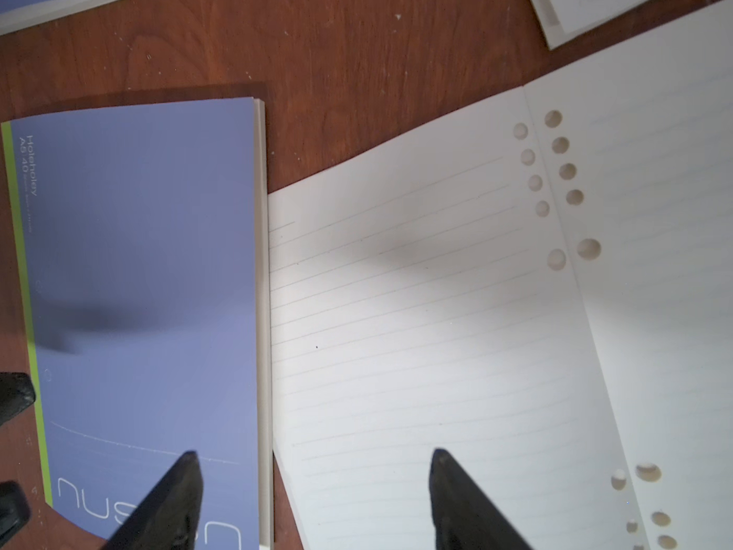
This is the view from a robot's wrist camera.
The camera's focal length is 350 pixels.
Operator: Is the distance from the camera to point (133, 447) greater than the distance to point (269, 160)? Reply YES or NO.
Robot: YES
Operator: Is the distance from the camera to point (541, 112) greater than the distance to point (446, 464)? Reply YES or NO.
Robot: YES
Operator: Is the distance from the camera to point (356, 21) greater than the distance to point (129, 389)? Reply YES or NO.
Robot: NO
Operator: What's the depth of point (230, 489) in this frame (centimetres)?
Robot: 17.9 centimetres
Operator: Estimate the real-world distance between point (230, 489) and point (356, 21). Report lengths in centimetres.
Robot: 21.7 centimetres
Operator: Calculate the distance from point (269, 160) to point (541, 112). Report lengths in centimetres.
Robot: 11.2 centimetres
